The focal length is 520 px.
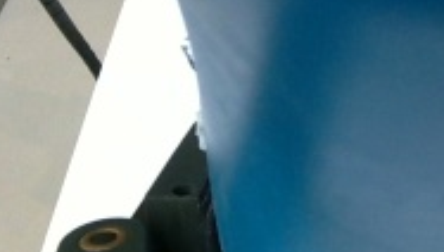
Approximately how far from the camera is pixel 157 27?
40.2cm

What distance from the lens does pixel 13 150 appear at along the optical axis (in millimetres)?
1053

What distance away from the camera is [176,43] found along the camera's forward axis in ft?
1.270

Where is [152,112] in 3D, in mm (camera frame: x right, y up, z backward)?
(-42, 8, -345)

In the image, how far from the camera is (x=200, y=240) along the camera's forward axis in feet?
0.256

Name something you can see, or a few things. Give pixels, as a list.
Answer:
- bottle (414, 189)

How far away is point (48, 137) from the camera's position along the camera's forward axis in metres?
1.065

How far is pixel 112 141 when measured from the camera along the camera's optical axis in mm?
334

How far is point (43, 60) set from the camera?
121.8cm

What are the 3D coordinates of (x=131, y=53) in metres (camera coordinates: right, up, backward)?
(-0.062, 0.052, -0.387)

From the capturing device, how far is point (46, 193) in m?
0.977
